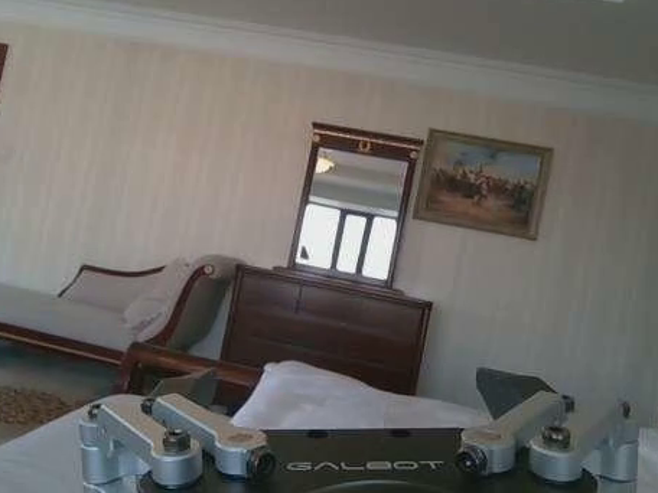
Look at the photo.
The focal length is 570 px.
Looking through the camera, the surface at (639,133) is about 369 centimetres away.
From the viewpoint of this photo, the surface at (306,296) is 332 centimetres away.
Of the surface at (588,283) and the surface at (214,264), the more distant from the viewpoint is the surface at (588,283).
